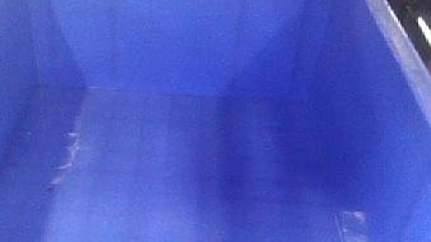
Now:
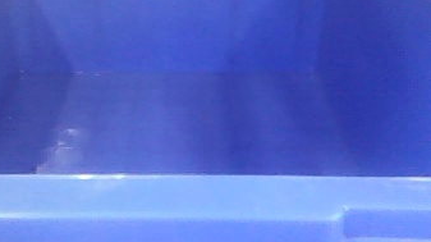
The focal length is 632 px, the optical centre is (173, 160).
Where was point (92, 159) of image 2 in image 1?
[102, 182]
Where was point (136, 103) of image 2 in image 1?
[143, 125]
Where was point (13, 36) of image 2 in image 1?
[35, 53]
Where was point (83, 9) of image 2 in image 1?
[100, 34]
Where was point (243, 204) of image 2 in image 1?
out of view
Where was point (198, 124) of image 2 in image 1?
[198, 152]
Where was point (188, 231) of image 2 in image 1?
out of view
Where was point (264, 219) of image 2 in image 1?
out of view
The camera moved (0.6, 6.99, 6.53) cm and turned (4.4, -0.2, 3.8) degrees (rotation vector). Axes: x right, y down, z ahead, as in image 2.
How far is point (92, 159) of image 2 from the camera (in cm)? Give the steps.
Same point in image 1: (102, 182)
Lens distortion: small
With the camera's turn undone = (102, 182) rotated by (-4.4, 0.2, -3.8) degrees = (107, 235)
Shift in y = 235 − 159 = 76 px
Pixels from centre = 235 − 160 = 75 px
Depth = (focal length × move down − pixels from centre × move ahead) ÷ shift = (632 × 6.99 − 75 × 6.53) ÷ 76 = (4417.68 − 489.75) ÷ 76 = 3927.93 ÷ 76 = 51.7 cm
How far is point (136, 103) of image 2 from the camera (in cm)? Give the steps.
Same point in image 1: (143, 125)
Lens distortion: small
With the camera's turn undone = (143, 125) rotated by (-4.4, 0.2, -3.8) degrees = (145, 176)
Shift in y = 176 − 103 = 73 px
Pixels from centre = 176 − 160 = 16 px
Depth = (focal length × move down − pixels from centre × move ahead) ÷ shift = (632 × 6.99 − 16 × 6.53) ÷ 73 = (4417.68 − 104.48) ÷ 73 = 4313.2 ÷ 73 = 59.1 cm
